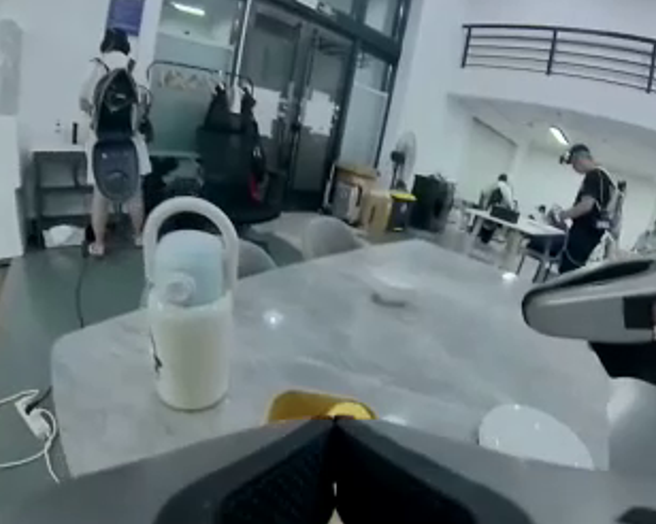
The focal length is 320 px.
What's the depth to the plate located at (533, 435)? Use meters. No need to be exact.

~0.3 m

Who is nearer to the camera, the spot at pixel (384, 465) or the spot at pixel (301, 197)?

the spot at pixel (384, 465)

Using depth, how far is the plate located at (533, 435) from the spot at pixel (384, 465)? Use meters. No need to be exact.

~0.4 m

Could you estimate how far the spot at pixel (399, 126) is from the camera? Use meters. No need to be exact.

~4.4 m

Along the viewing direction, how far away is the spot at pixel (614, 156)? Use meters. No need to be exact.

~3.9 m

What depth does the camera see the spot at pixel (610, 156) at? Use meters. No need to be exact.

~3.9 m

